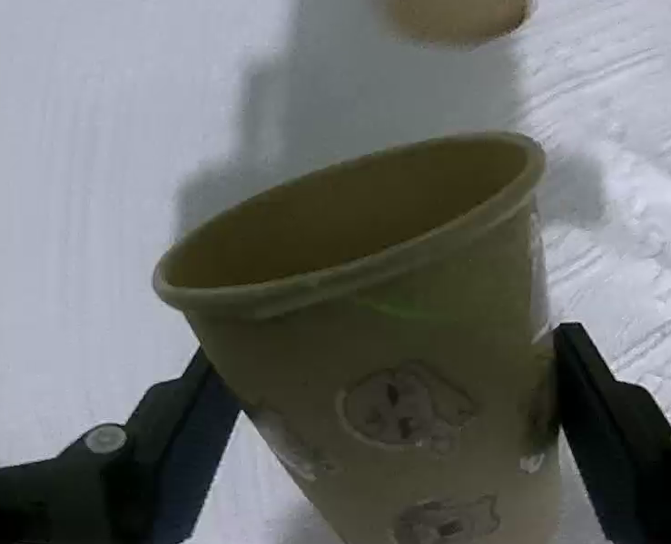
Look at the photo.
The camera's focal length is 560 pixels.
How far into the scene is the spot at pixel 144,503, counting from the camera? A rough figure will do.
3 in
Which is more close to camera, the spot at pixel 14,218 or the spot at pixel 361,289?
The spot at pixel 361,289
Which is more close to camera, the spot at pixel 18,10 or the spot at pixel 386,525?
The spot at pixel 386,525
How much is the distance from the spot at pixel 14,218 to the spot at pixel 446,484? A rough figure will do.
7 in
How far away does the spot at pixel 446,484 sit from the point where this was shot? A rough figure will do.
3 in
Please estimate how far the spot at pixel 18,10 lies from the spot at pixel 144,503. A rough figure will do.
9 in
